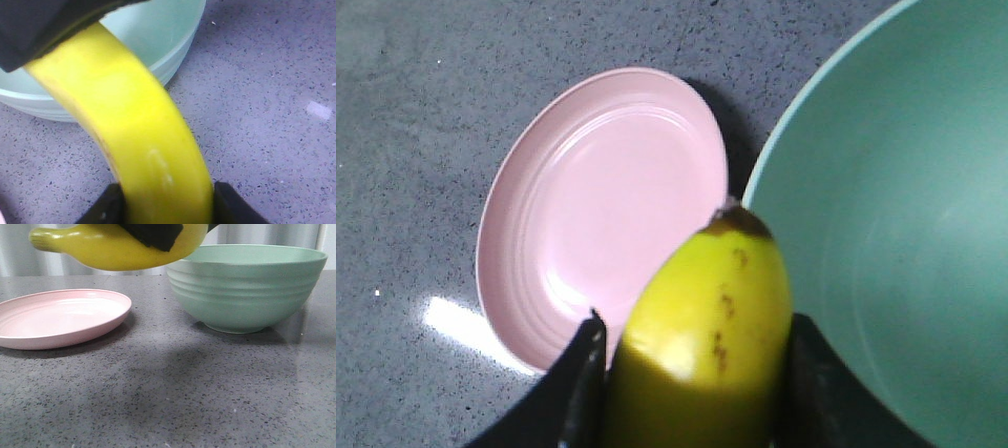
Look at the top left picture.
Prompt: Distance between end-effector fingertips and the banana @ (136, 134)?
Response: 0.039 metres

